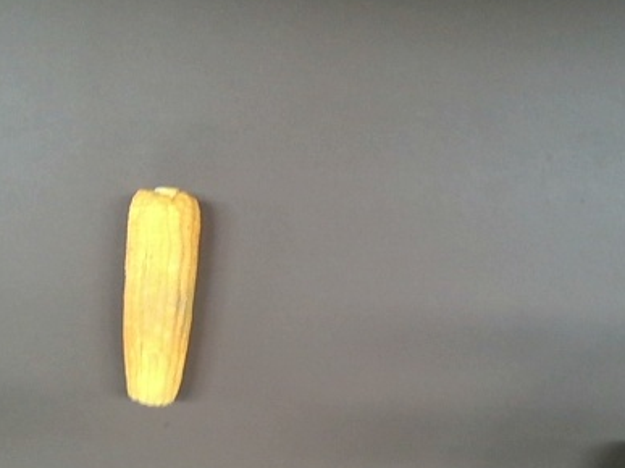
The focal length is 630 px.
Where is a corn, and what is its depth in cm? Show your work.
Pixel: (163, 225)
Edges: (151, 405), (166, 188)
Size in pixels = sqrt((166 - 151)^2 + (405 - 188)^2) = 218 px
True size: about 15.5 cm
Depth = focal length * true size / size in pixels = 630 * 15.5 / 218 = 44.8 cm
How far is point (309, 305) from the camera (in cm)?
47.9
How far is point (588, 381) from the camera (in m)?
0.496
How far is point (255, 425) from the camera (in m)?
0.493
